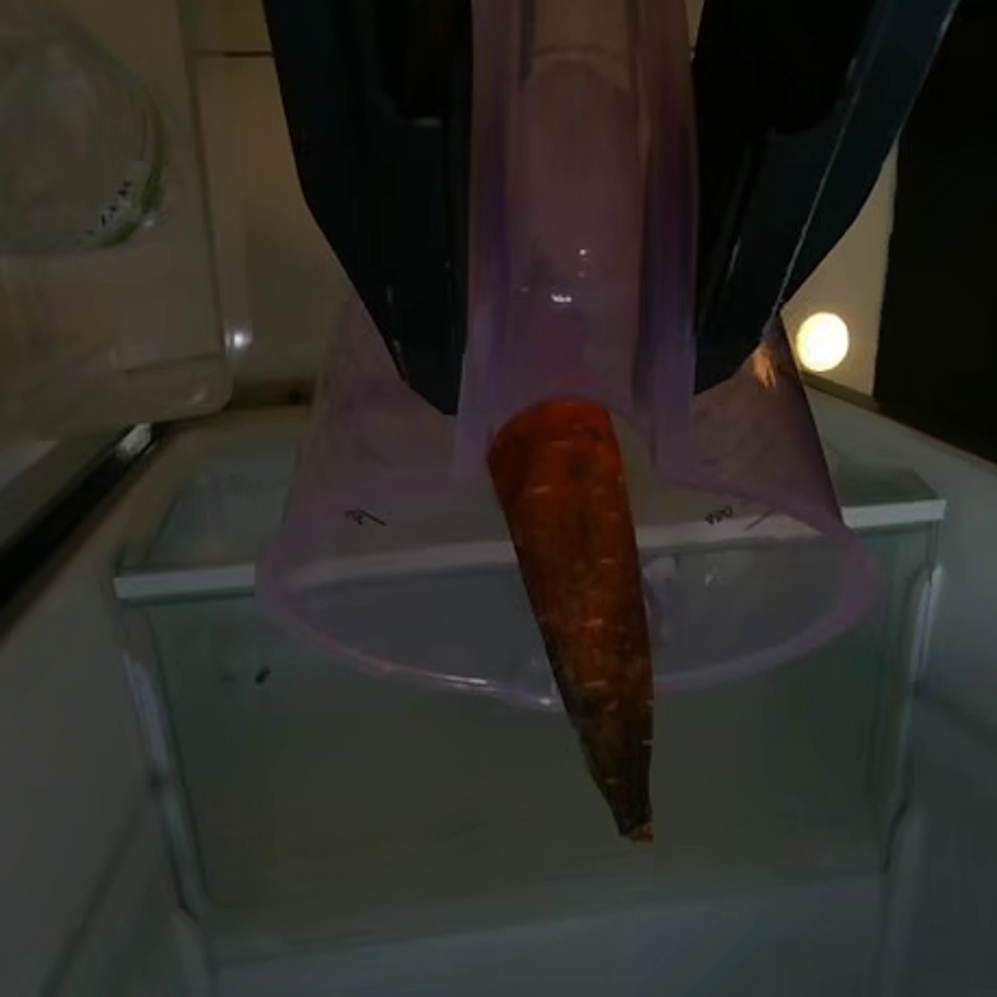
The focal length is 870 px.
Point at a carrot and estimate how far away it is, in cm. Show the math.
Position in the image: (581, 598)
Edge pixels: (541, 635), (644, 607)
Span in the image = sqrt((644 - 541)^2 + (635 - 607)^2) = 107 px
Real span: about 1.3 cm
Depth = focal length * real span / span in the image = 870 * 1.3 / 107 = 10.6 cm
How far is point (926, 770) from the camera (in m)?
0.536
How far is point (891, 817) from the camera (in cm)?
56.3
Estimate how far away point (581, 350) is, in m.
0.095
